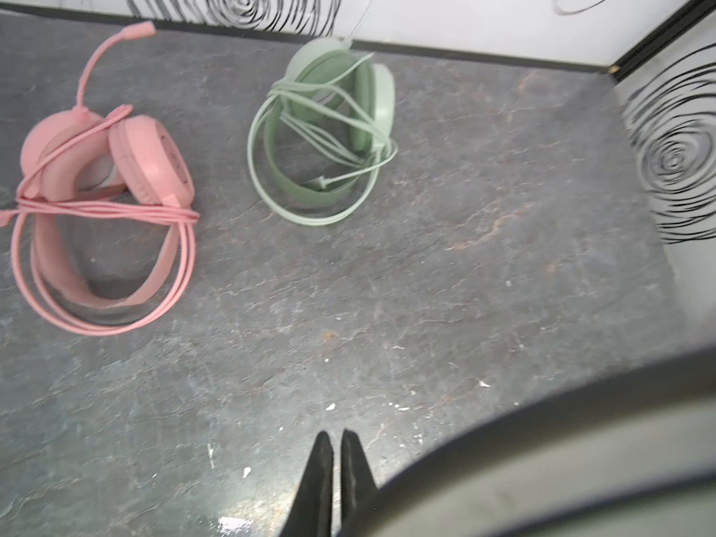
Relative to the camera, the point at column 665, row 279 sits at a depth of 572 mm.
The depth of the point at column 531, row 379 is 460 mm.
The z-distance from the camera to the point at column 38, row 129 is 267 mm.
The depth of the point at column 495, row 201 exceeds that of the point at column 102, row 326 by 198 mm.
